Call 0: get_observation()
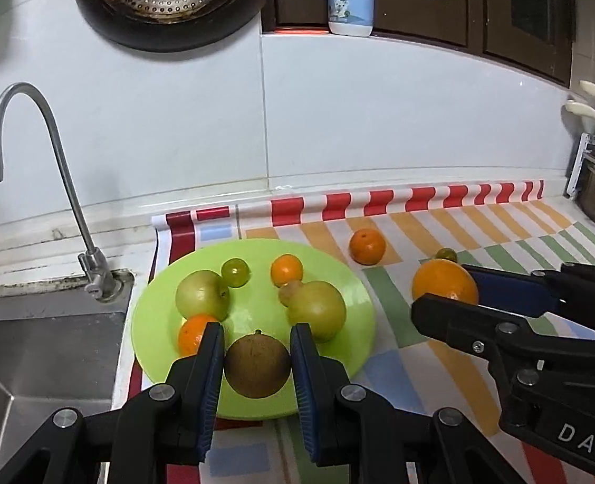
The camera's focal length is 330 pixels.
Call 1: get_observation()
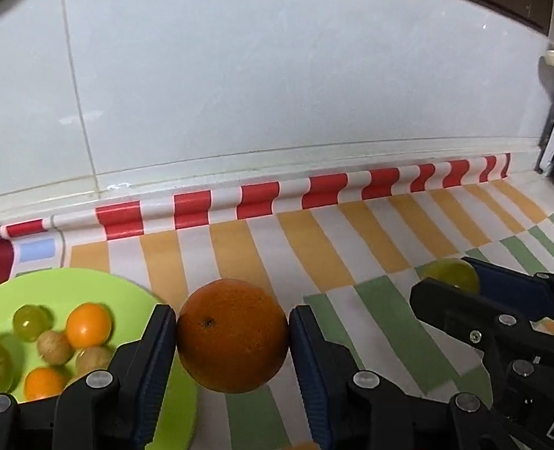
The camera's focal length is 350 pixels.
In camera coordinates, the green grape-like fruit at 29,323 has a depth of 7.9 in.
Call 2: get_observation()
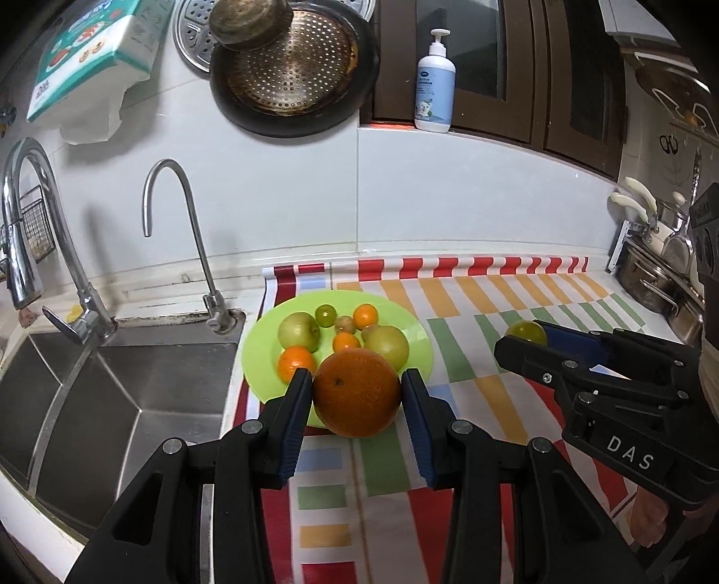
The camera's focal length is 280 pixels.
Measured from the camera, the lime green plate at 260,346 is 12.2 in away.
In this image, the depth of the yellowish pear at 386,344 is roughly 11.0 in.
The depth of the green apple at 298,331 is 11.6 in.
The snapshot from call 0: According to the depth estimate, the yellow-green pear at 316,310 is 9.9 in from the camera.
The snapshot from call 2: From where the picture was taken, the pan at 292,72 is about 9.4 in away.
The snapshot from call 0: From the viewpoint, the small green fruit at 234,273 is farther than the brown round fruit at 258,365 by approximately 8.2 in.
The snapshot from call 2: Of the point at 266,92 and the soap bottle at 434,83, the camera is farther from the soap bottle at 434,83.
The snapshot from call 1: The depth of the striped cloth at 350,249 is 13.1 in.
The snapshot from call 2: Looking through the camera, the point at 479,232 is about 18.1 in away.
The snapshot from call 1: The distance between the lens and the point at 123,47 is 9.2 in.
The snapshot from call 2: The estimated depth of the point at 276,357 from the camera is 12.0 in.
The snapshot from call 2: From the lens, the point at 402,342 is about 11.3 in away.
